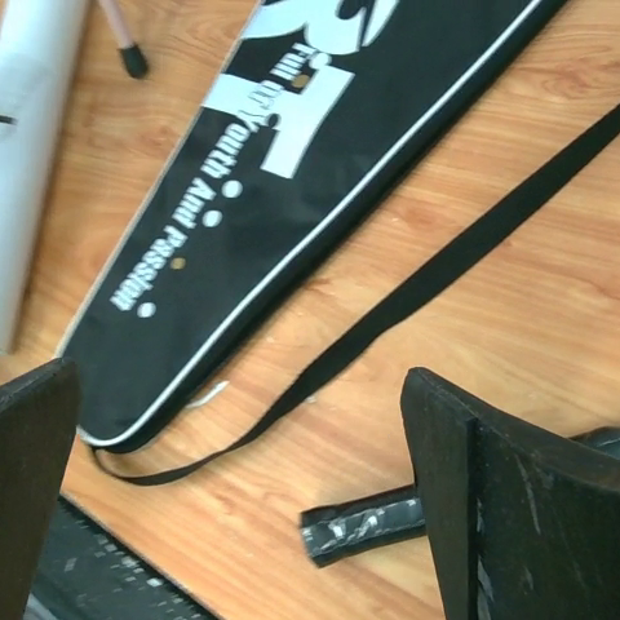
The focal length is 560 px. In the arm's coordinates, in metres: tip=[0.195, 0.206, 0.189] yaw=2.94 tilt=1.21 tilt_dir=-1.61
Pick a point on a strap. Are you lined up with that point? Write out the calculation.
Strap: pixel (488, 231)
Where the gripper would land if it went straight down: (389, 426)
Offset right in the image ≈ 0.064 m
Offset up in the image ≈ 0.102 m
Image right, in the arm's axes = (cos(yaw), sin(yaw)) = (cos(2.94), sin(2.94)) = (-0.980, 0.200)
Image up, in the arm's axes = (-sin(yaw), cos(yaw)) = (-0.200, -0.980)
Move = offset right · image right + offset up · image up = 0.064 · (-0.980, 0.200) + 0.102 · (-0.200, -0.980) = (-0.083, -0.087) m
New position = tip + move = (0.195, 0.206) + (-0.083, -0.087) = (0.112, 0.119) m
Length of the move = √((-0.083)² + (-0.087)²) = 0.120 m
Lined up (within 0.02 m)? 0.120 ≥ 0.02, so no
